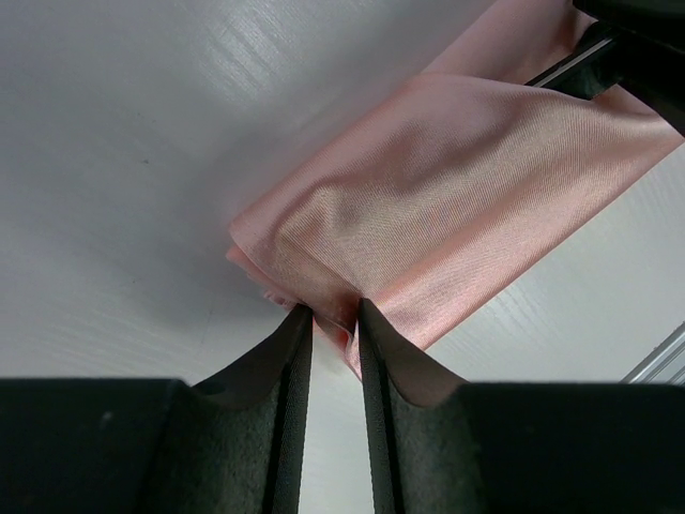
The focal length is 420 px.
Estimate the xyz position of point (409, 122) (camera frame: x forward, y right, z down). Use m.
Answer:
(0.124, 0.019, -0.040)

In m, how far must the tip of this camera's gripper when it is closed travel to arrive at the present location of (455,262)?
0.05

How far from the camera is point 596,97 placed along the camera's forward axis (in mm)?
134

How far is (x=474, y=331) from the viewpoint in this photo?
0.634ft

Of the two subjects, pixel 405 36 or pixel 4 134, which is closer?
pixel 4 134

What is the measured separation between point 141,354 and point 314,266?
65 millimetres

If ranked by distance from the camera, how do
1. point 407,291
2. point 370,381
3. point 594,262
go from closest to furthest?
point 370,381 < point 407,291 < point 594,262

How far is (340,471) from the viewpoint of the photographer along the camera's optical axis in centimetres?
20.8

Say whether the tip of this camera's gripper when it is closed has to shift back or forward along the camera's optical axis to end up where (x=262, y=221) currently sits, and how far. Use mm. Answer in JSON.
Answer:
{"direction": "back", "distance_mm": 23}

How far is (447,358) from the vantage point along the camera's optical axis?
0.20m

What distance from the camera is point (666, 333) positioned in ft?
0.86

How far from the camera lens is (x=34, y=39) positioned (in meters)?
0.09

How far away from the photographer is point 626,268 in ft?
0.70

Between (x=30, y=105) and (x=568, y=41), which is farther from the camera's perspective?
(x=568, y=41)

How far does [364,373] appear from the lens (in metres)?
0.12

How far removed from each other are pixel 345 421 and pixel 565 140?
5.65 inches

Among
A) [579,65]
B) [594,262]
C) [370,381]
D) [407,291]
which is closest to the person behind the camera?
[370,381]

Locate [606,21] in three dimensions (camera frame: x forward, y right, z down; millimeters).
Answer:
(115, 73, -65)

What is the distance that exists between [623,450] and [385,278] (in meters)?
0.11

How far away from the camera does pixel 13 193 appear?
0.344 feet

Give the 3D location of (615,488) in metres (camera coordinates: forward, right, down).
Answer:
(0.029, 0.019, 0.016)

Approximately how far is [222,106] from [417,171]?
0.194ft

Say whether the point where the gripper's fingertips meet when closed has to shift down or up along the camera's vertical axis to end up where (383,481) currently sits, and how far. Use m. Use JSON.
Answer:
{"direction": "down", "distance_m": 0.019}

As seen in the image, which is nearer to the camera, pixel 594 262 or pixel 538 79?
pixel 538 79

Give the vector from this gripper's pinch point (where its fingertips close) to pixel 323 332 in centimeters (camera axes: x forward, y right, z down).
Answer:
(0.5, -0.4, 0.9)

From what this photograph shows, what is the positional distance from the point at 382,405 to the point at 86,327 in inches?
4.04

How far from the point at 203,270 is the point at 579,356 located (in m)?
0.21
